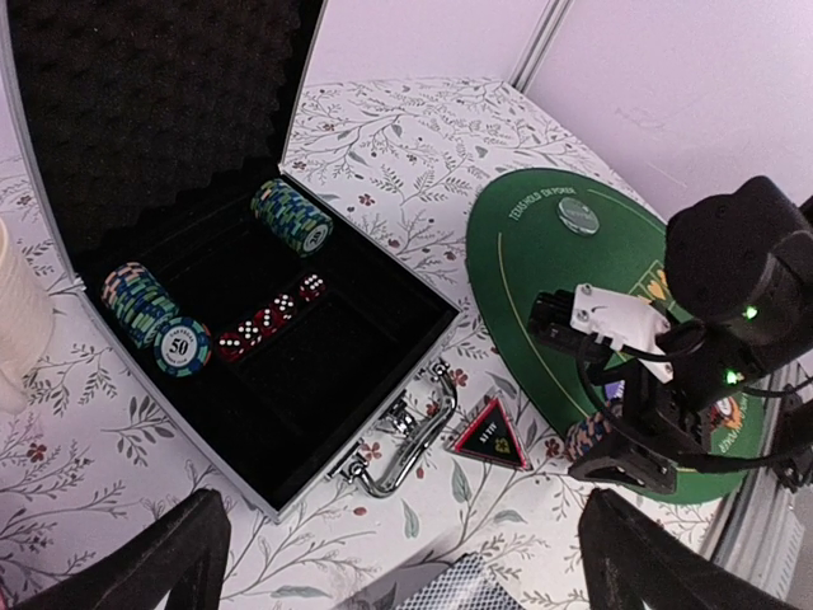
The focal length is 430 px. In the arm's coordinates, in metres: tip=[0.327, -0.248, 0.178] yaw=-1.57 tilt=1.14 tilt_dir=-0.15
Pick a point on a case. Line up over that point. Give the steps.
Case: pixel (150, 107)
Going straight down, the gripper lands at: (315, 558)
Error right in the picture ≈ -0.147 m
Error up in the picture ≈ 0.201 m
Picture right, in the arm's axes = (cos(yaw), sin(yaw)) = (cos(-1.57), sin(-1.57)) = (0.001, -1.000)
Picture up, in the arm's axes = (-sin(yaw), cos(yaw)) = (1.000, 0.001)
Move = error right * picture right + error up * picture up = -0.147 * (0.001, -1.000) + 0.201 * (1.000, 0.001) = (0.201, 0.147) m
Target = tip + move = (0.327, -0.248) + (0.201, 0.147) = (0.528, -0.101) m
Length of the move = sqrt(0.201^2 + 0.147^2) = 0.249 m
Lined up to begin with (within 0.02 m)? 0.249 >= 0.02, so no
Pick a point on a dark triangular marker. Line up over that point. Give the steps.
Dark triangular marker: pixel (489, 439)
Going straight down, the gripper lands at: (315, 558)
Error right in the picture ≈ 0.119 m
Error up in the picture ≈ 0.090 m
Picture right, in the arm's axes = (cos(yaw), sin(yaw)) = (cos(-1.57), sin(-1.57)) = (0.001, -1.000)
Picture up, in the arm's axes = (-sin(yaw), cos(yaw)) = (1.000, 0.001)
Move = error right * picture right + error up * picture up = 0.119 * (0.001, -1.000) + 0.090 * (1.000, 0.001) = (0.090, -0.119) m
Target = tip + move = (0.327, -0.248) + (0.090, -0.119) = (0.417, -0.367) m
Length of the move = sqrt(0.090^2 + (-0.119)^2) = 0.149 m
Lined up to begin with (within 0.02 m)? 0.149 >= 0.02, so no
